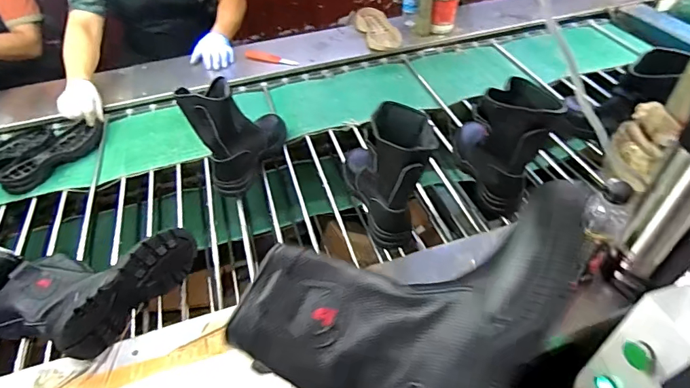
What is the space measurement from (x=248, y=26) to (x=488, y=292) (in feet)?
8.945

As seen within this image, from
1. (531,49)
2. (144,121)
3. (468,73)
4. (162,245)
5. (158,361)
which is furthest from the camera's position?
(531,49)

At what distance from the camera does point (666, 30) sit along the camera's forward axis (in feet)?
5.179

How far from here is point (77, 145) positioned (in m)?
1.168

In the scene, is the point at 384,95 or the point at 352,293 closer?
the point at 352,293

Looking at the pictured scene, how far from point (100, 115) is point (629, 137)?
130.5 centimetres

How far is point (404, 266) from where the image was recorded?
0.890m

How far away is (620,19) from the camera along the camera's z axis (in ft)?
5.381

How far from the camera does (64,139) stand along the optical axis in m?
1.171

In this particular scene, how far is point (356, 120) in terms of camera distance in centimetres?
122.0

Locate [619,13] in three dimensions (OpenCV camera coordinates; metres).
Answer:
(1.059, -0.698, 1.635)

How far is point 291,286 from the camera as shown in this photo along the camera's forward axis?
424 mm

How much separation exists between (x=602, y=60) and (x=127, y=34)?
70.69 inches

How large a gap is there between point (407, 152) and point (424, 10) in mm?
951

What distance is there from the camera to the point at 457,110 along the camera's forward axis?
4.277 feet

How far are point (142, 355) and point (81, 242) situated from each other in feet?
1.090

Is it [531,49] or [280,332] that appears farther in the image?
[531,49]

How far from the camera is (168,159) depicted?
1.138 metres

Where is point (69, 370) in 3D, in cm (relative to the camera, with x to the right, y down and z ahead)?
(-45.5, 29.1, 70.1)

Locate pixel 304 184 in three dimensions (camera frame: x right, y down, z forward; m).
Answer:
(-0.135, -0.033, 1.416)

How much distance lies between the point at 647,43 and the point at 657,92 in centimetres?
97.9

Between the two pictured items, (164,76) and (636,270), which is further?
(164,76)

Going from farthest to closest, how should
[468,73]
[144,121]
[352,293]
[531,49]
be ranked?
[531,49] → [468,73] → [144,121] → [352,293]
